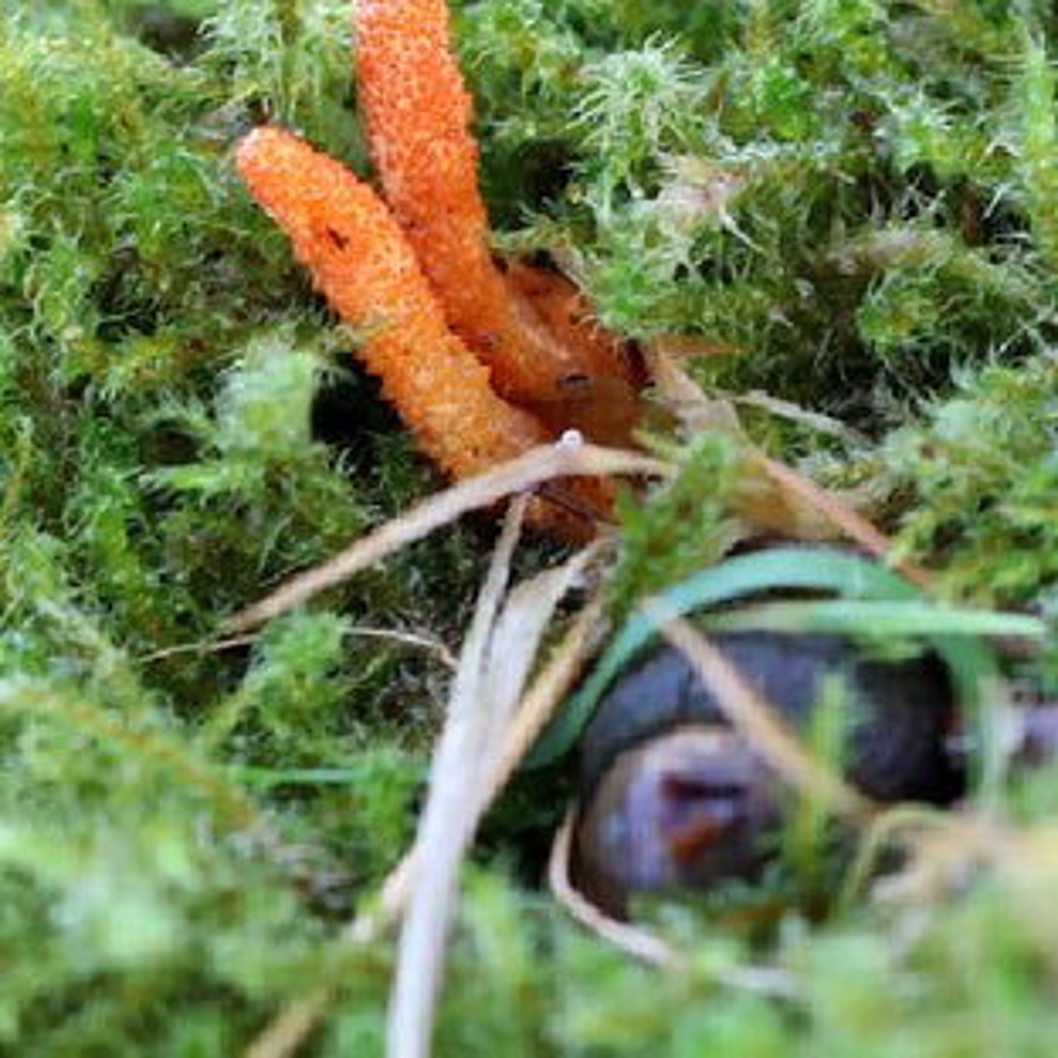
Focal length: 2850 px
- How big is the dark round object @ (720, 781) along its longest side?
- 0.018 m
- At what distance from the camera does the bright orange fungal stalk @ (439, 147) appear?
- 0.151 m
